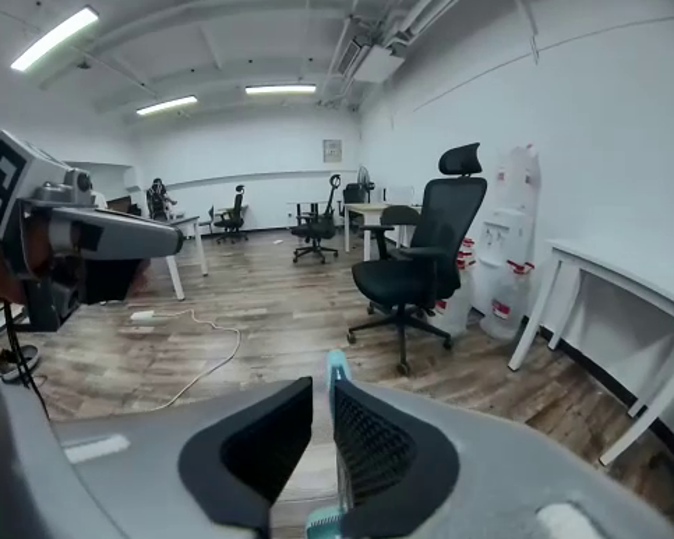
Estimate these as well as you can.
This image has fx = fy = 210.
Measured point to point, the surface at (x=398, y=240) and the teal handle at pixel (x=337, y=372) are 3.4m apart.
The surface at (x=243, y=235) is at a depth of 4.6m.
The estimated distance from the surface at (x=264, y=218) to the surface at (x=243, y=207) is 0.6m.
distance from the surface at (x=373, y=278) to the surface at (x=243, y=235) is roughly 4.2m
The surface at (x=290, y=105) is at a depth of 4.1m.
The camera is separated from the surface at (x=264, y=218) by 4.9m.
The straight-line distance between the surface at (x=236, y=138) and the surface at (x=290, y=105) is 1.4m.
